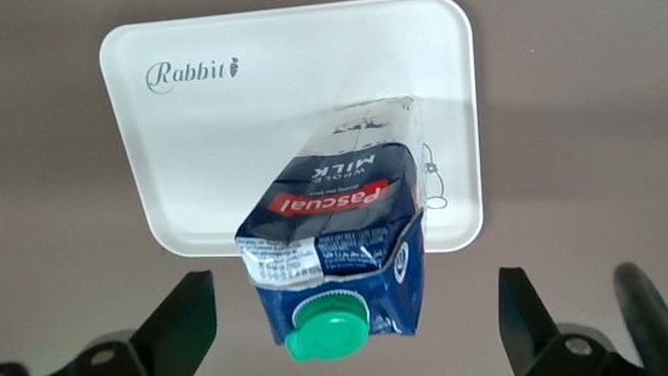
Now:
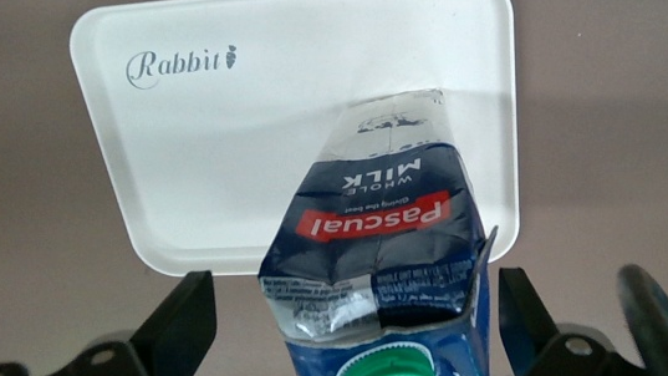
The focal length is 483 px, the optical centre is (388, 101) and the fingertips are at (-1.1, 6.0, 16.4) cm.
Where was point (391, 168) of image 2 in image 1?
[351, 162]
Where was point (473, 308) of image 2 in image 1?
[399, 268]
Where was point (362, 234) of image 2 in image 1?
[319, 211]
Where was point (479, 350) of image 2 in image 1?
[404, 301]
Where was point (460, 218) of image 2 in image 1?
[389, 199]
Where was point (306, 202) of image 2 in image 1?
[281, 187]
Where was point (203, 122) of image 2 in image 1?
[210, 123]
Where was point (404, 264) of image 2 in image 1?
[340, 230]
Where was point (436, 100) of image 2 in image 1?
[405, 106]
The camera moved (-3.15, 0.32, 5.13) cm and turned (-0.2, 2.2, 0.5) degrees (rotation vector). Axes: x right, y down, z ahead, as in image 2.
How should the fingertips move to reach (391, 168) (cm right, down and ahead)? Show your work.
Match in image 1: (351, 162)
Lens distortion: small
Corrected for the turn = (351, 162) rotated by (0.2, -2.2, -0.5) degrees = (333, 161)
Parallax in x = 333 - 391 = -58 px
Pixels from centre = 333 - 388 = -55 px
Depth = (focal length * move right - pixels from centre * move ahead) / parallax = (483 * (-3.15) - (-55) * 5.13) / (-58) = (-1521.45 - (-282.15)) / (-58) = -1239.3 / (-58) = 21.4 cm
Right of the camera = (x - centre x) * depth / focal length = (391 - 388) * 21.4 / 483 = 0.1 cm
Down from the camera = (y - centre y) * depth / focal length = (168 - 101) * 21.4 / 483 = 3.0 cm
From the fingertips = (right, down, depth) - fingertips = (0.1, 3.0, 21.4) - (-1.1, 6.0, 16.4) = (1.2, -3.0, 5.0) cm
Between the fingers? no
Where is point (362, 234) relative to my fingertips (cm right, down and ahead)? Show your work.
Match in image 1: (319, 211)
Lens distortion: small
Corrected for the turn = (319, 211) rotated by (0.2, -2.2, -0.5) degrees = (301, 211)
Parallax in x = 301 - 362 = -61 px
Pixels from centre = 301 - 388 = -87 px
Depth = (focal length * move right - pixels from centre * move ahead) / parallax = (483 * (-3.15) - (-87) * 5.13) / (-61) = (-1521.45 - (-446.31)) / (-61) = -1075.14 / (-61) = 17.6 cm
Right of the camera = (x - centre x) * depth / focal length = (362 - 388) * 17.6 / 483 = -0.9 cm
Down from the camera = (y - centre y) * depth / focal length = (234 - 101) * 17.6 / 483 = 4.8 cm
From the fingertips = (right, down, depth) - fingertips = (-0.9, 4.8, 17.6) - (-1.1, 6.0, 16.4) = (0.2, -1.2, 1.2) cm
Between the fingers? maybe
